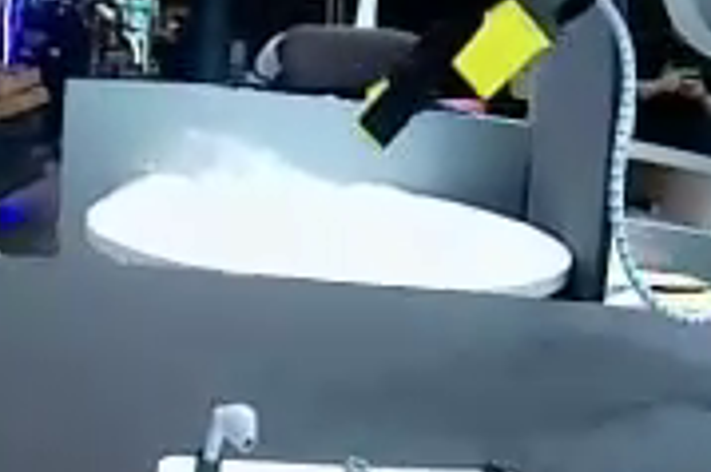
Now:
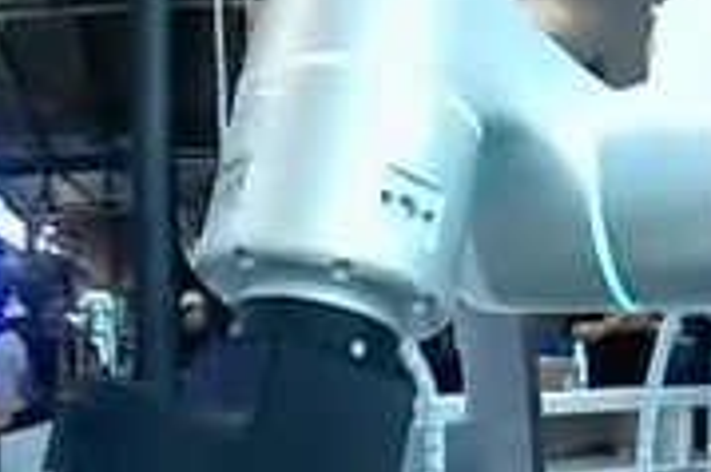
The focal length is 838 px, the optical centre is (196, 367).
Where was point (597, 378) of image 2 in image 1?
[642, 134]
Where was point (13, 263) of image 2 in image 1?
out of view
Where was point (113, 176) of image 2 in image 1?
out of view
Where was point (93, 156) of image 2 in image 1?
out of view
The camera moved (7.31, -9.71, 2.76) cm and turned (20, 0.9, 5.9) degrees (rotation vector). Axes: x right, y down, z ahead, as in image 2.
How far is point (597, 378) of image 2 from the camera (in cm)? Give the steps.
Same point in image 1: (642, 134)
Lens distortion: too large to triangulate
Depth by eye ≈ 294.0 cm
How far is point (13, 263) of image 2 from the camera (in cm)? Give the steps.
Same point in image 1: out of view, so can't triangulate
Depth by eye ≈ 559.4 cm
